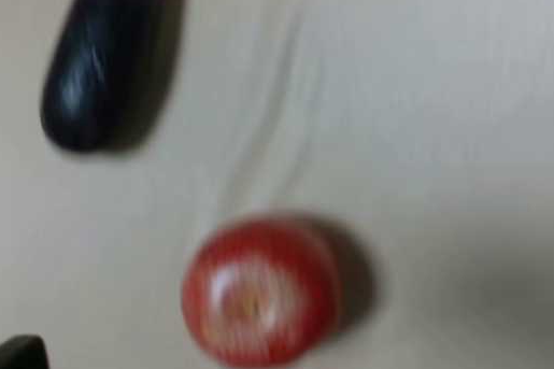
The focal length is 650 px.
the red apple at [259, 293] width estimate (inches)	3
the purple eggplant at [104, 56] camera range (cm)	31
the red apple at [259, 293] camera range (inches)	11
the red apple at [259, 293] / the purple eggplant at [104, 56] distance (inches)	5
